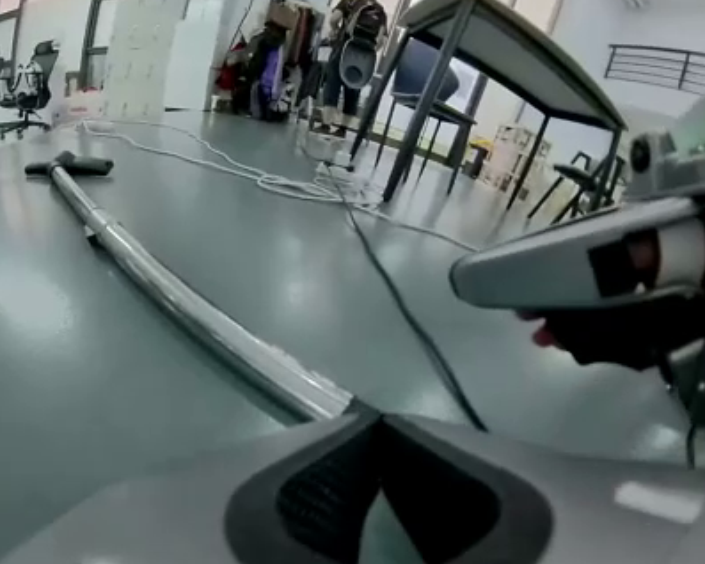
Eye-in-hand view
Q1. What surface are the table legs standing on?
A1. Floor

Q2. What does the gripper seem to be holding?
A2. A metal tube

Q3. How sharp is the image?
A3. Somewhat soft and blurry

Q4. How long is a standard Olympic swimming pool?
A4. 50 metres

Q5. camera to the surface at <590, 185> distance pls
(in cm) No need to be exact. Tell me briefly.
A5. Somewhere near 118 centimeters.

